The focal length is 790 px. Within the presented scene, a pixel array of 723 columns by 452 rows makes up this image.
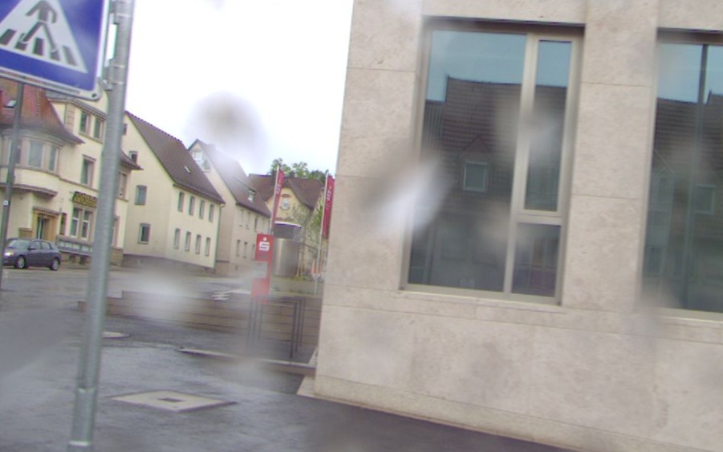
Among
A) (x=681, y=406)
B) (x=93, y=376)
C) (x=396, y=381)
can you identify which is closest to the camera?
(x=93, y=376)

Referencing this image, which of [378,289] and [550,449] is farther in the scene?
[378,289]

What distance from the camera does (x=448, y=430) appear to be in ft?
28.0

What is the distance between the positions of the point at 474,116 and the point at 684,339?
11.5 feet

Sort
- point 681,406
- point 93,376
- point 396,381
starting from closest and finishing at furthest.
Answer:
1. point 93,376
2. point 681,406
3. point 396,381

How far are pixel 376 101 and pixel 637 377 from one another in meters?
4.32

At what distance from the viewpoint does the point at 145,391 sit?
28.1ft

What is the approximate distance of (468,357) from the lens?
8.92 meters

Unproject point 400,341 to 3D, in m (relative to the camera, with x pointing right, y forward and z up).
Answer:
(0.47, 9.15, -1.29)

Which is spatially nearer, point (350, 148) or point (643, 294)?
point (643, 294)

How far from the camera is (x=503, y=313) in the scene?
29.3ft

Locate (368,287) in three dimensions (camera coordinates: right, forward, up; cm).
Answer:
(9, 932, -70)

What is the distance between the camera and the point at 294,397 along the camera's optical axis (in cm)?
898

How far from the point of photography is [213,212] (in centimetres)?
7694

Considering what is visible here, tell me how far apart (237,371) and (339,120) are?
11.8 ft

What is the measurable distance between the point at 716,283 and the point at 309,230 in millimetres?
24907

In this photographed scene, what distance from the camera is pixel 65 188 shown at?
179ft

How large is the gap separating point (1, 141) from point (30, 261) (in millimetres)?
15819

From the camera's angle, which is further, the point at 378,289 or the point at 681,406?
the point at 378,289

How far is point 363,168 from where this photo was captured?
31.1 ft

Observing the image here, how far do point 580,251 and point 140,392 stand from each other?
4994mm

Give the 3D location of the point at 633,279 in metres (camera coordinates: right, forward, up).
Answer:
(3.07, 8.64, -0.57)

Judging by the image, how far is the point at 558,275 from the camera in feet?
29.7
